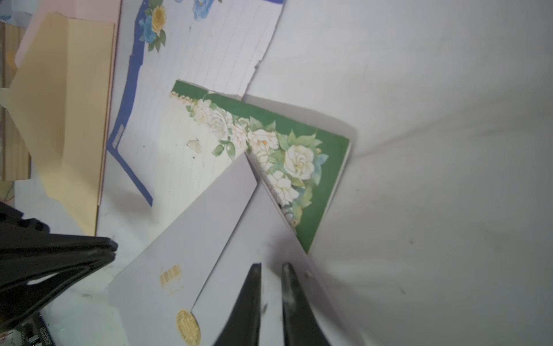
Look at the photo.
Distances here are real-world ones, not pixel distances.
1. Quick check: how far is point (x=69, y=59) from point (x=424, y=71)? A rough figure will do.
Best guess: 34 centimetres.
2. Quick check: how far is point (x=158, y=40) from point (x=295, y=44)? A rough figure will do.
Best guess: 12 centimetres.
3. Quick check: how far is point (x=302, y=273) from point (x=423, y=152)? A rough figure will do.
Best guess: 7 centimetres.
4. Does the camera see point (x=423, y=152) at a greater distance than point (x=69, y=59)? Answer yes or no.
No
5. What is the depth value of point (x=158, y=40)? A rough figure will do.
15 centimetres.
6. Estimate how far from the lens point (x=314, y=303) is. A rough figure will do.
Roughly 10 centimetres from the viewpoint.
